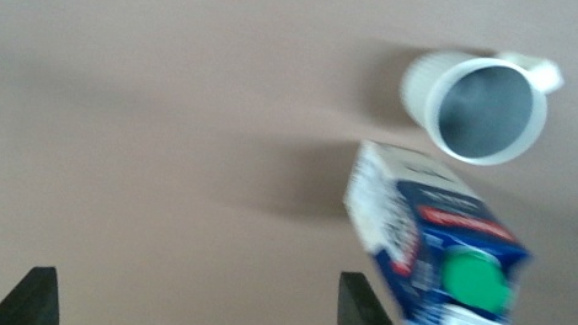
Input: Consider two claims. First: the cup is farther from the lens than the green cap located at (472, 275). Second: the green cap located at (472, 275) is farther from the lens than the cup. Which one is correct, the second claim or the first claim?
Output: The first claim
Input: If the image is split into two equal columns numbered 0 and 1 from the left, which holds the cup, column 1 or column 0?
Output: Column 1
Input: For someone being photographed and looking back at this camera, is the carton located at (448, 259) on their right or left?
Output: Left
Input: If the image centre were the origin and the x-axis pointed right, would the cup's x value be positive or negative?
Output: Positive
Input: Leaving out the nearer of the green cap located at (472, 275) and the cup to the camera, is the cup the one left?
Output: Yes
